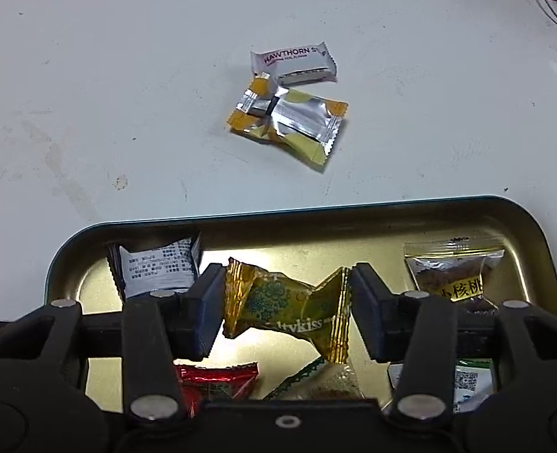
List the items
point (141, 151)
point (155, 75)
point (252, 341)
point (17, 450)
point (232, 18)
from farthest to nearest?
point (232, 18) → point (155, 75) → point (141, 151) → point (252, 341) → point (17, 450)

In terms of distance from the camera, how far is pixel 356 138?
0.324 meters

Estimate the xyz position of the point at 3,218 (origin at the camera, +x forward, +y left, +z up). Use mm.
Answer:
(287, 200, 0)

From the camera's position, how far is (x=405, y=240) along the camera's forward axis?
0.938ft

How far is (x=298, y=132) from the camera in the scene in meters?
0.308

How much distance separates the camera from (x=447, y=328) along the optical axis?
8.7 cm

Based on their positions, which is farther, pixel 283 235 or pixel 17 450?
pixel 283 235

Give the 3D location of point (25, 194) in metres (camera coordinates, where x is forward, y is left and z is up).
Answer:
(0.295, 0.185, 0.018)

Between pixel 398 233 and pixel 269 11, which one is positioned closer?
pixel 398 233

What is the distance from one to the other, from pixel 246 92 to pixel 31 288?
0.686ft

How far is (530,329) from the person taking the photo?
86mm

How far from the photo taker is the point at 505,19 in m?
0.392

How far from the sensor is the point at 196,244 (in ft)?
0.870

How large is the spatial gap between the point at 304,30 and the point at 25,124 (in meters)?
0.249

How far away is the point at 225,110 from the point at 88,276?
0.156 meters

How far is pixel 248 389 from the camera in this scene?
9.66 inches

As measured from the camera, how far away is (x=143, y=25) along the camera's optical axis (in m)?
0.363

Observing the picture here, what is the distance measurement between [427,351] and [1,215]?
1.021 ft

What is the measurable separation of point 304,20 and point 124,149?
0.194 metres

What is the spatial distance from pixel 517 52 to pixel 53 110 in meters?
0.425

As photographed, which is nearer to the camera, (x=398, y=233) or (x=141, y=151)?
(x=398, y=233)

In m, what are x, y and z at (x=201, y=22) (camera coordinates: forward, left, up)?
(0.366, 0.069, 0.177)

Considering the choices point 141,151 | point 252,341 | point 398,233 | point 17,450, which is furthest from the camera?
point 141,151
